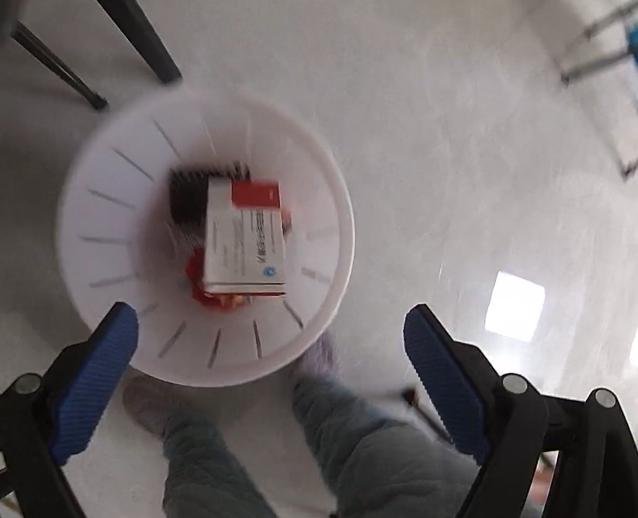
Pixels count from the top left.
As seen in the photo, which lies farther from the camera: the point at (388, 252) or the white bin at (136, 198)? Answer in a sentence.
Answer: Ranking the point at (388, 252) and the white bin at (136, 198) by depth, the farther comes out as the point at (388, 252).
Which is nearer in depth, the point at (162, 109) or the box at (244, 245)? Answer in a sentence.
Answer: Of the point at (162, 109) and the box at (244, 245), the shallower in depth is the point at (162, 109).
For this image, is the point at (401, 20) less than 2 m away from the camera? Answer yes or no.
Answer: Yes
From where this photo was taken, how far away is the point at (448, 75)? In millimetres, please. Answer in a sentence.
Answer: From the viewpoint of this photo, the point at (448, 75) is 798 mm away.
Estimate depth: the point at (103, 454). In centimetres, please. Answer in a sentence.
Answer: In camera coordinates, the point at (103, 454) has a depth of 65 cm.
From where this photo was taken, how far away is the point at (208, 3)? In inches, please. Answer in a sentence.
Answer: From the lens, the point at (208, 3) is about 27 in away.
